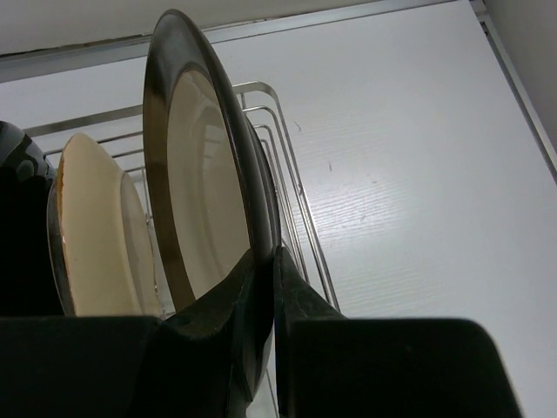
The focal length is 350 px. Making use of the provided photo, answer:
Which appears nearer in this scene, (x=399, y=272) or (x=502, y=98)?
(x=399, y=272)

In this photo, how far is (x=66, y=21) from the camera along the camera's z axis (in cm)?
45.0

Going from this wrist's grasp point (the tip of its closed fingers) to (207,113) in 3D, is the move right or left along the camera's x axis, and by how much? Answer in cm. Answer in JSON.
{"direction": "left", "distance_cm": 3.5}

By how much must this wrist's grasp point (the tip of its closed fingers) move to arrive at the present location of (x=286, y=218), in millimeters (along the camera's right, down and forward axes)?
(13, -11, 258)

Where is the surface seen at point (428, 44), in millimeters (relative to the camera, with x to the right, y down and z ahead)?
(212, -238, 487)

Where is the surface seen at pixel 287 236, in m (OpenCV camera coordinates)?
(0.009, 0.029, 0.403)

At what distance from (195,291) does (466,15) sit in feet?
1.800

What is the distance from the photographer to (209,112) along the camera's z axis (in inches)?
7.48

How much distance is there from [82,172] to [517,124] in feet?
1.676

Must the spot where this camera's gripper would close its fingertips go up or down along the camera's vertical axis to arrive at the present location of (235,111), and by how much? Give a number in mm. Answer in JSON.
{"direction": "up", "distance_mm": 57}

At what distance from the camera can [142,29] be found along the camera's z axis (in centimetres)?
48.7

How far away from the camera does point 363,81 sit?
0.466 metres

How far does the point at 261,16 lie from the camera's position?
19.93 inches

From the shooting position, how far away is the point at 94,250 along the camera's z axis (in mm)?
202

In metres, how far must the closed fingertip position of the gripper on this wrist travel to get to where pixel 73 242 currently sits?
0.117

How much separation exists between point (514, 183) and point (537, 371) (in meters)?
0.219

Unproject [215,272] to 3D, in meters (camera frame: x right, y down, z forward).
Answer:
(-0.045, 0.042, 0.237)

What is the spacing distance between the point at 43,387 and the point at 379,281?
391 mm

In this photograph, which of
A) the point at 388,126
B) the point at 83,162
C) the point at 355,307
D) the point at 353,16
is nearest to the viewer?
the point at 83,162

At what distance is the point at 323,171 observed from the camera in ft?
1.403

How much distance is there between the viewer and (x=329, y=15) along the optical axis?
50.0 cm

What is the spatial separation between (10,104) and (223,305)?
1.709ft

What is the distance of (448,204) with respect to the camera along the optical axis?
0.421 m

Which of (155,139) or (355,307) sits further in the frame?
(355,307)

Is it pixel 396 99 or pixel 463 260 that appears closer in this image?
pixel 463 260

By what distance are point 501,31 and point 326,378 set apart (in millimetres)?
650

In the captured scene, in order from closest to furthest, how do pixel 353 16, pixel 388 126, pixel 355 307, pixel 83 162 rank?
pixel 83 162, pixel 355 307, pixel 388 126, pixel 353 16
